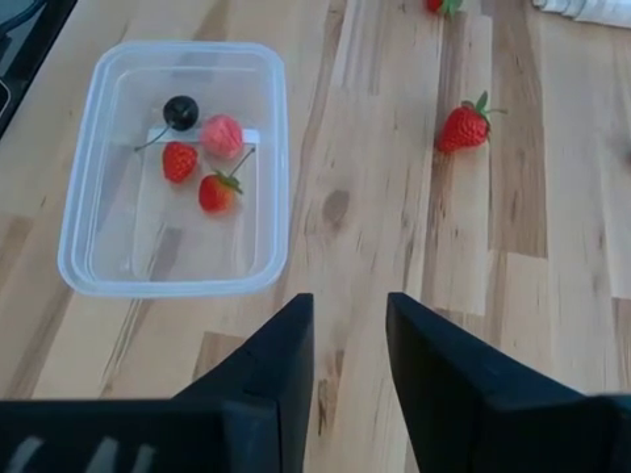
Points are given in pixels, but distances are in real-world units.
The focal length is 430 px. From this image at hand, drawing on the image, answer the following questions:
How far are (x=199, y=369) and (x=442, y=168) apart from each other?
0.219 metres

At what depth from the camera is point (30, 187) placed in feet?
0.954

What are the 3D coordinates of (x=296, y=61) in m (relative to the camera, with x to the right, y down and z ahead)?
(-0.015, -0.140, 0.339)

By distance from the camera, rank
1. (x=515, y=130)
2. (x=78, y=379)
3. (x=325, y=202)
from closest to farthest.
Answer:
(x=78, y=379), (x=325, y=202), (x=515, y=130)

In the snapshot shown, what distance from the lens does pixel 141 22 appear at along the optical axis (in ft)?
1.126

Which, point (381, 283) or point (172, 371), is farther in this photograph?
point (381, 283)

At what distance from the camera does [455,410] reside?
66mm

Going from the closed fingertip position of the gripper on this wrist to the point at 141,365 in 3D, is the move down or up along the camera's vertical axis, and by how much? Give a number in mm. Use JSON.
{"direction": "down", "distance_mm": 60}

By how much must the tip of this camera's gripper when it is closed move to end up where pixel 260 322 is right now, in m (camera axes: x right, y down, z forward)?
(-0.044, 0.036, 0.162)

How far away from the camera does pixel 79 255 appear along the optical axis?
264mm

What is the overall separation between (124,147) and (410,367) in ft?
0.934

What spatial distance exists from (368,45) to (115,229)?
0.243m

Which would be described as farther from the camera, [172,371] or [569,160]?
[569,160]

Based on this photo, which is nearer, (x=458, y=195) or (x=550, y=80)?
(x=458, y=195)

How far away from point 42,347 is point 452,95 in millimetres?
339

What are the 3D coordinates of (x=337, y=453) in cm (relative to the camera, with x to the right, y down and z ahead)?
(1.3, 12.9, 25.0)

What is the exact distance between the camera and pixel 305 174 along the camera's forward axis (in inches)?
12.10

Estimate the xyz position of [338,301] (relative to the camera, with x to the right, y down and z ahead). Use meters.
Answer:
(0.015, 0.043, 0.279)

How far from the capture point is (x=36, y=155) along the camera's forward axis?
11.77 inches

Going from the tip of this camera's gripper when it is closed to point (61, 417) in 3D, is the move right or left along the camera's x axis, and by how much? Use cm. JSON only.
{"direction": "left", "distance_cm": 3.1}

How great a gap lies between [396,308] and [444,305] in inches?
7.95

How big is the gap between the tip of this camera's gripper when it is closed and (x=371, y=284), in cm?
17.8

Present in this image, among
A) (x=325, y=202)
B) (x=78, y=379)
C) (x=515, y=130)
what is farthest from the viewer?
(x=515, y=130)

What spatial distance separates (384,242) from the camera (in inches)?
11.60

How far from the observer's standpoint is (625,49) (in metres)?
0.369

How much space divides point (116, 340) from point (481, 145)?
0.955ft

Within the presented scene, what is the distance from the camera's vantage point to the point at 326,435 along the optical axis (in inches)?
9.94
